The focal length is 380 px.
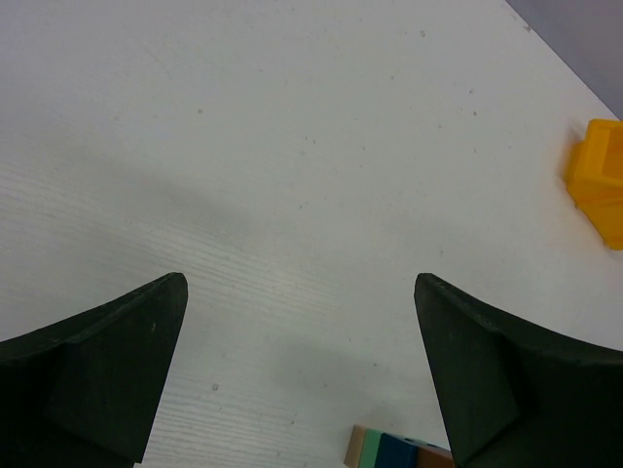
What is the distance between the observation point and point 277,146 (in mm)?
293

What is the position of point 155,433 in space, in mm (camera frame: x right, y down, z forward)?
(-95, 115, 220)

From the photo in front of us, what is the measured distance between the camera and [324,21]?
33.7 cm

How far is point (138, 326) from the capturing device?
11.1cm

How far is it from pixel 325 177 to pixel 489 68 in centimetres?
30.6

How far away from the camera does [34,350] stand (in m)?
0.07

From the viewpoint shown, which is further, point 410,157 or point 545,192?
point 545,192

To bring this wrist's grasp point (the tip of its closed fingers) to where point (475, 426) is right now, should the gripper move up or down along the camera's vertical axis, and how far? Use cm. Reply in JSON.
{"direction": "down", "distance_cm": 2.4}

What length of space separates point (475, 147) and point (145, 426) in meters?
0.42

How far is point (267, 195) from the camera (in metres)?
0.28

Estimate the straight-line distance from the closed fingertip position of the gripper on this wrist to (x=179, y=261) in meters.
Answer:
0.12

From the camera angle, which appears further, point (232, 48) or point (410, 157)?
point (410, 157)

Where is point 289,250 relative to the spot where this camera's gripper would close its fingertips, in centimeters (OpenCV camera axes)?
(-1.3, -1.5, 13.7)

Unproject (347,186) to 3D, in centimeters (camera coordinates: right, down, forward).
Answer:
(2.5, -4.3, 32.3)

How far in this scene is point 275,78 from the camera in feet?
0.99

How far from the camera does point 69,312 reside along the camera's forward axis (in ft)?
0.68

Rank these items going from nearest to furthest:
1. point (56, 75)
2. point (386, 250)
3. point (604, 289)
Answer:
point (56, 75), point (386, 250), point (604, 289)

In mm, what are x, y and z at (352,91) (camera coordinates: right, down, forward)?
(32, -132, 343)

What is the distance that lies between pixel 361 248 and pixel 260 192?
0.10 metres

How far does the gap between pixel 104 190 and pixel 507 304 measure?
404 millimetres

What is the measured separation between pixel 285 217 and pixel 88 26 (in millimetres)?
174

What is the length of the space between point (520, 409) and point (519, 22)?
614 millimetres

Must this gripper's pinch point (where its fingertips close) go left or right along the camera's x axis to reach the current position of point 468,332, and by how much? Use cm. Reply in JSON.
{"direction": "right", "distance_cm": 4.7}

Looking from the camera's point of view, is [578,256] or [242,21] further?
[578,256]

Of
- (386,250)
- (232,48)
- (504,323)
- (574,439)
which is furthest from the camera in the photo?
(386,250)

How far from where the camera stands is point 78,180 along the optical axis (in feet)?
0.71

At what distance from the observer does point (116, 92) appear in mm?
235
